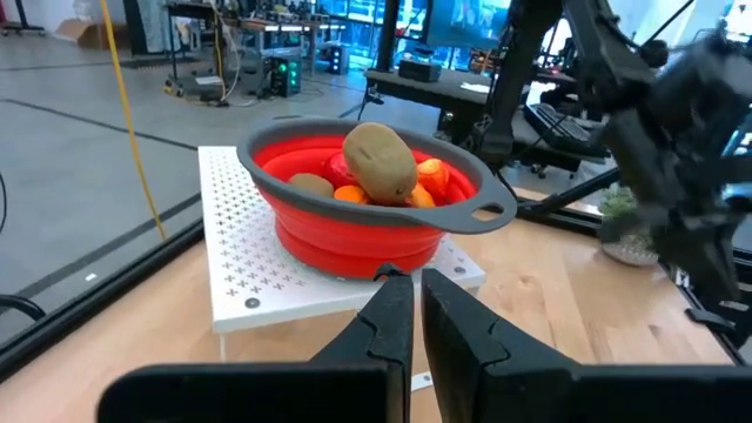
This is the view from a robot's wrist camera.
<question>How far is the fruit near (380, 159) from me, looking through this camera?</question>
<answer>0.281 meters</answer>
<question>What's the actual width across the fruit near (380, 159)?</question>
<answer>0.046 meters</answer>
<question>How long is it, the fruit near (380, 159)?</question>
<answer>0.067 meters</answer>
